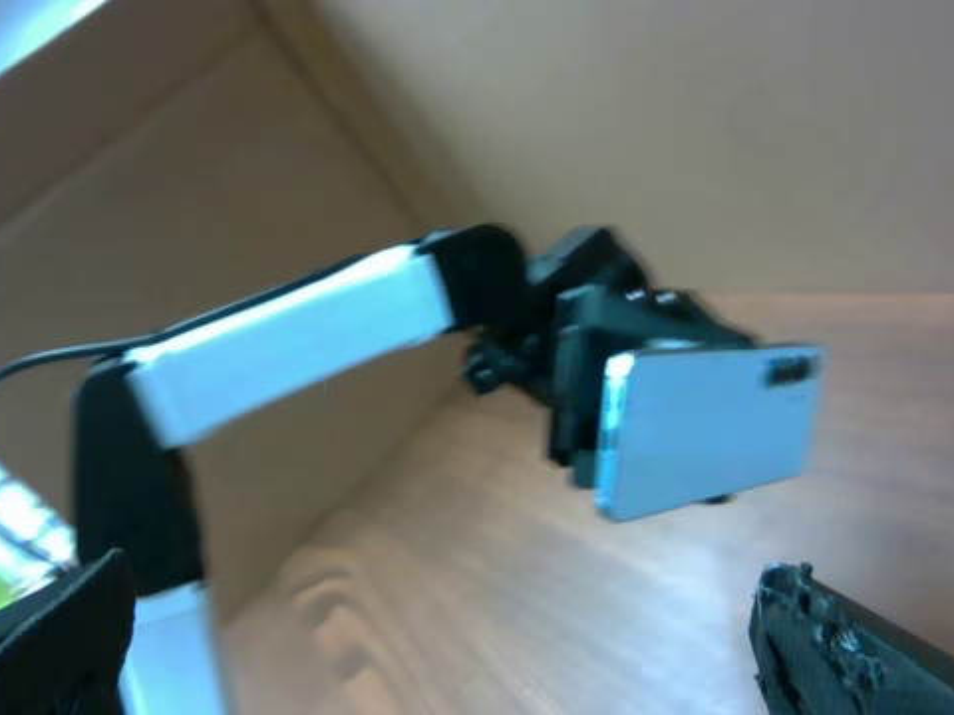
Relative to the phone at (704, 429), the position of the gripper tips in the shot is lower.
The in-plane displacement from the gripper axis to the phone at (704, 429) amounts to 0.111m right and 0.073m down.
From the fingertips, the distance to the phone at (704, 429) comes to 0.214m.
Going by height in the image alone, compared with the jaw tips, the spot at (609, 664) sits lower.
